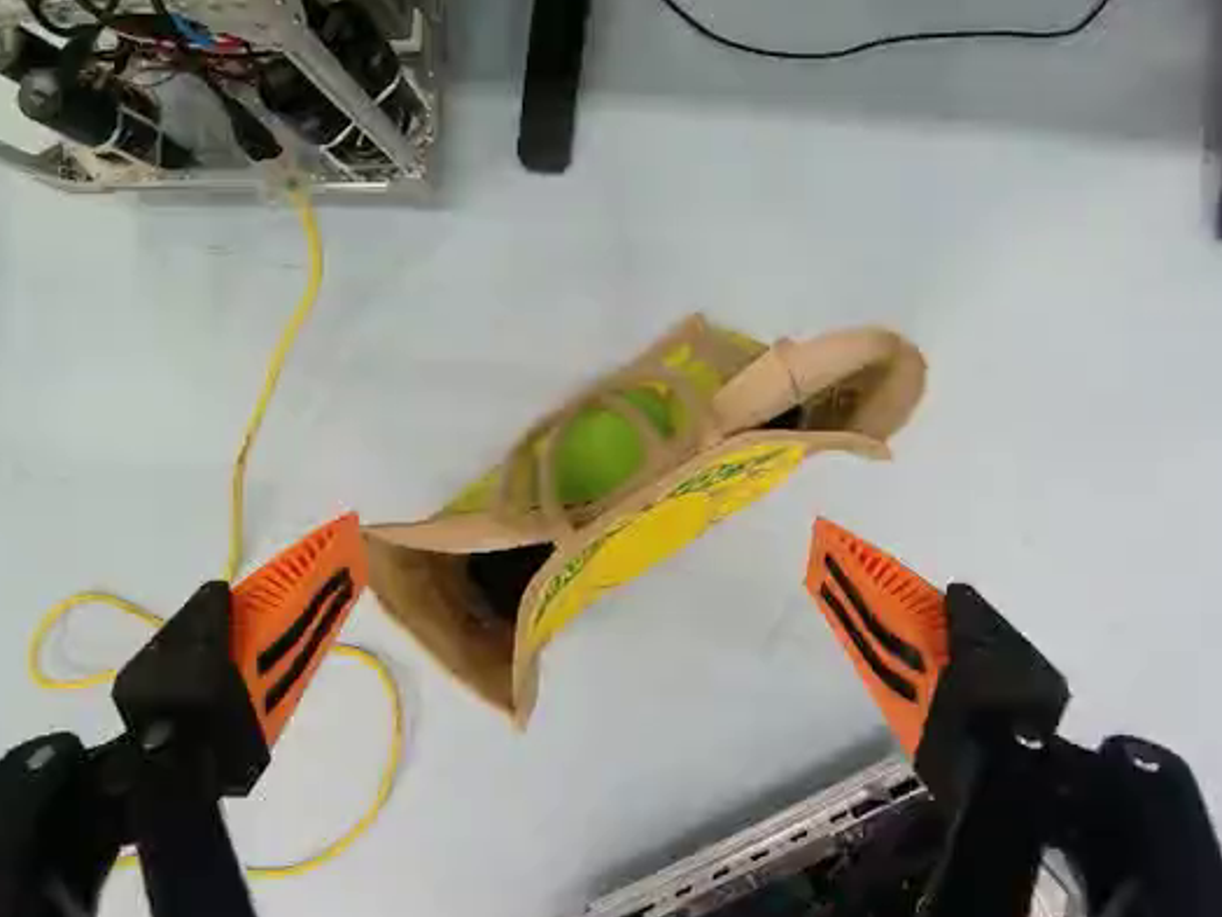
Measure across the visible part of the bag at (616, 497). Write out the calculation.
Actual span ≈ 40.0 cm
Edge pixels: (422, 642), (842, 331)
Span in the image = √((842 - 422)² + (642 - 331)²) = 523 px
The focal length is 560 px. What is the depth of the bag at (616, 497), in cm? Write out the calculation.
Depth = focal length · actual span / span in the image = 560 · 40.0 / 523 = 42.8 cm
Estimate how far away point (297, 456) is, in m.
0.758
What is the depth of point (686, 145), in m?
0.714
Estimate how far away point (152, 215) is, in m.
0.777
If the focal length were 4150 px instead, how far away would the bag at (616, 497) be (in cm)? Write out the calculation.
Depth = focal length · actual span / span in the image = 4150 · 40.0 / 523 = 317.4 cm
